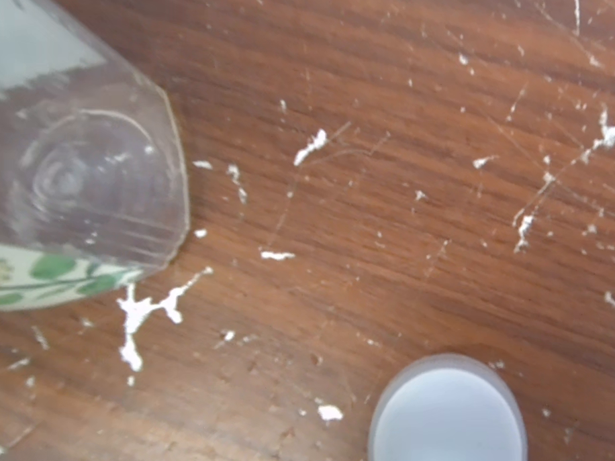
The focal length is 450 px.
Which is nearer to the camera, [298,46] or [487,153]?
[487,153]

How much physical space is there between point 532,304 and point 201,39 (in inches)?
5.26

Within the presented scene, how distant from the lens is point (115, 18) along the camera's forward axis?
0.173 metres

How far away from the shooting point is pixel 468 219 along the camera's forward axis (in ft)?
0.423

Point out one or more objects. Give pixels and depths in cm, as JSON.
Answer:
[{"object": "loose round white plastic cap", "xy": [446, 447], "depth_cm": 11.0}]

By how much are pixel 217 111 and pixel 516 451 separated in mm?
130

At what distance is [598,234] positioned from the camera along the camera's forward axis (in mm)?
118

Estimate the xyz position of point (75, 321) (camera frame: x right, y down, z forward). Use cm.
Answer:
(-6.5, 2.5, 15.5)

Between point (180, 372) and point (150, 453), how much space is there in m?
0.022

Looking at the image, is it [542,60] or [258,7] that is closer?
[542,60]

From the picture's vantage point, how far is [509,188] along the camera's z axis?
0.127m

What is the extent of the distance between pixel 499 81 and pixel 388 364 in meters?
0.089

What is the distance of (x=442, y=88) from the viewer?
13.9 centimetres

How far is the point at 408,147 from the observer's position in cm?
13.8

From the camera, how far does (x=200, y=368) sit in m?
0.142

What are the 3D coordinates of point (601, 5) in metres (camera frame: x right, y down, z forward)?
(0.097, -0.070, 0.130)

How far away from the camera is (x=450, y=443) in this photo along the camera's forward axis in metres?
0.110
